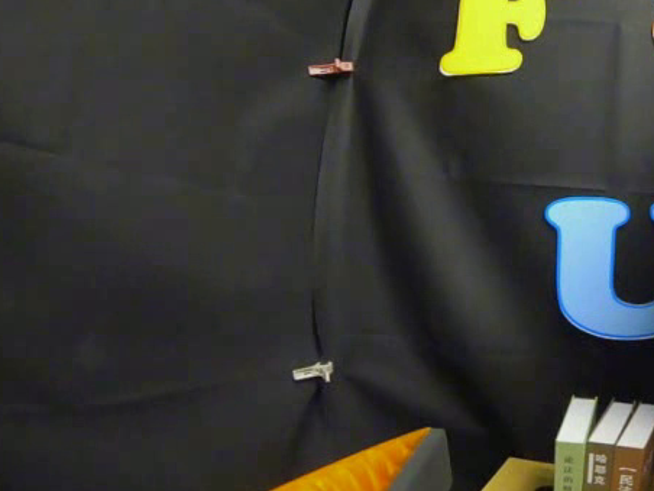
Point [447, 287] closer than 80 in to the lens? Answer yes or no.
Yes
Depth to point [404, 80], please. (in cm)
92.9 cm
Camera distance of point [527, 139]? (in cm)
82.0 cm
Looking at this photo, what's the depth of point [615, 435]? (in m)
0.487 m
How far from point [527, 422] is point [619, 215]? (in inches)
21.0 in
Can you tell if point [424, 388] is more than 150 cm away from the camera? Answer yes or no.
No
